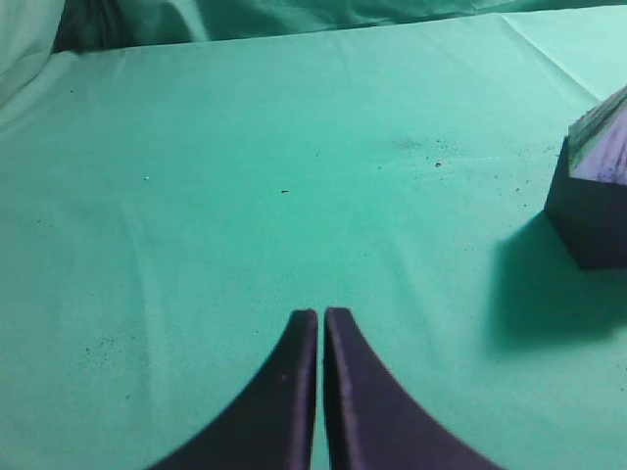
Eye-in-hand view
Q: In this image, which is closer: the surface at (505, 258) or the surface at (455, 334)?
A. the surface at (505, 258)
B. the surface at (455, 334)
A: B
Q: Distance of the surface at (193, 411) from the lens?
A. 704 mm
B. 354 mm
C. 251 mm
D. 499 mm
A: C
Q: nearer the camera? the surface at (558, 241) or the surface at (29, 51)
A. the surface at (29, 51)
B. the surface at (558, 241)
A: B
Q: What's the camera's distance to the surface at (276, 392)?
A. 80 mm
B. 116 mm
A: A
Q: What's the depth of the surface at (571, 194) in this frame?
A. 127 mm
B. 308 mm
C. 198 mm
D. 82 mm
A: B
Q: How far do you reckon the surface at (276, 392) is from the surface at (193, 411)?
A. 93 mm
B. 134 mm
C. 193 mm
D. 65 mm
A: C
